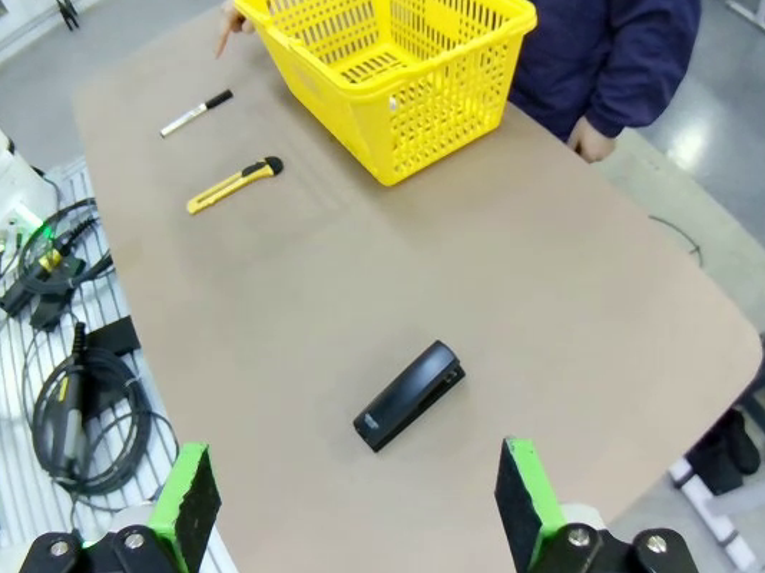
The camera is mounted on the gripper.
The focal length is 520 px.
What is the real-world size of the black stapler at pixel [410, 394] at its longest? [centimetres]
11.3 centimetres.
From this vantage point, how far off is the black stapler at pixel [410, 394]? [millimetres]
458 millimetres, roughly.
